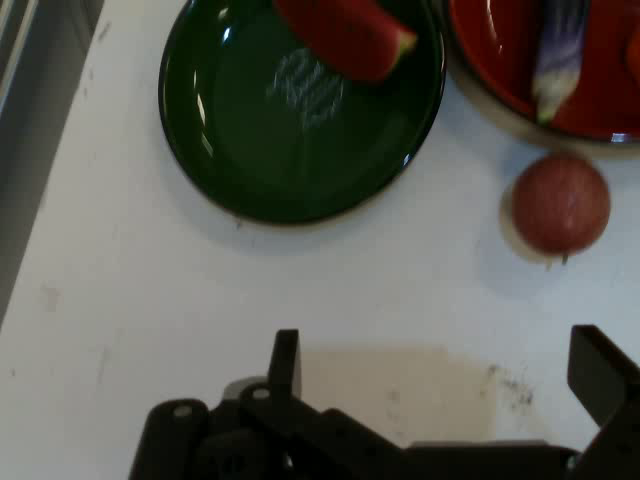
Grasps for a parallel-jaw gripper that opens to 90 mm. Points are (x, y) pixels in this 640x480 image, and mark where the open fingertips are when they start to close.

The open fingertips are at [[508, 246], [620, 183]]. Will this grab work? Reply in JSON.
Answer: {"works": true}

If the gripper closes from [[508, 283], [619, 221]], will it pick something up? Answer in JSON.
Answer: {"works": false, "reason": "slips"}

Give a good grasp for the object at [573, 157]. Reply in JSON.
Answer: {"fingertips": [[502, 173], [616, 242]]}

